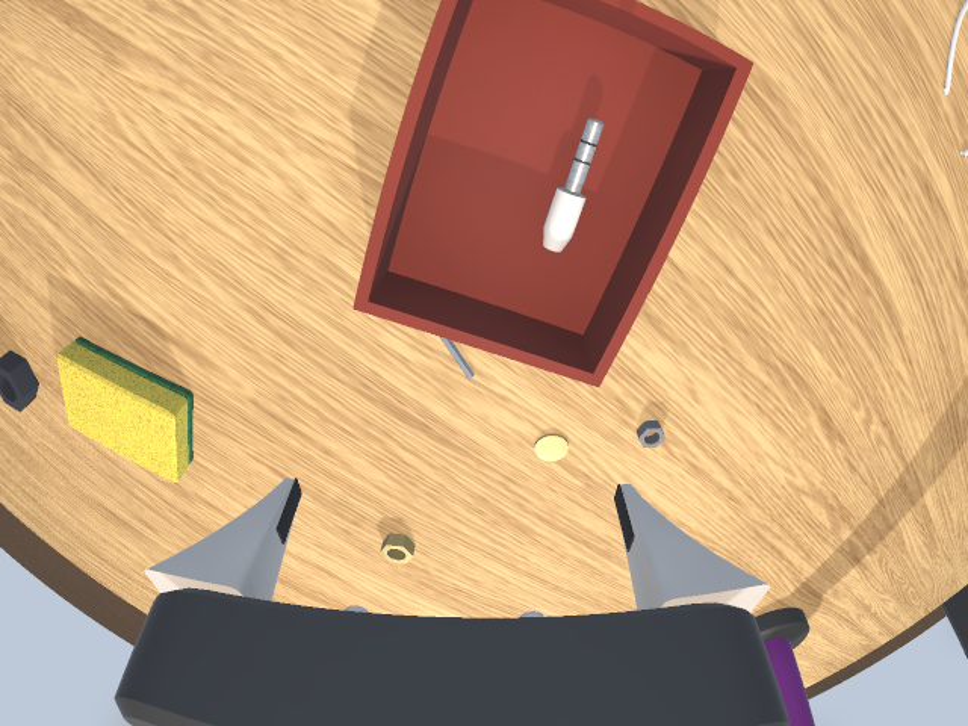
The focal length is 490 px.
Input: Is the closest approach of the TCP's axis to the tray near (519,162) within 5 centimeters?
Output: Nope
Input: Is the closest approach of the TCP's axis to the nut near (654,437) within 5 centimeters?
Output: Nope
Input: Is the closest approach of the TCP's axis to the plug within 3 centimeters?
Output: Nope
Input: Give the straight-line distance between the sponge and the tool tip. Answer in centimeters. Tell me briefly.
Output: 22.0 centimeters away.
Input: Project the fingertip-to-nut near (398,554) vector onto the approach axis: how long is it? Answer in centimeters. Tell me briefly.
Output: 9.4 centimeters ahead.
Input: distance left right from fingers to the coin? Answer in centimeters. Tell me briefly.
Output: It comes to 4.3 centimeters to the right.
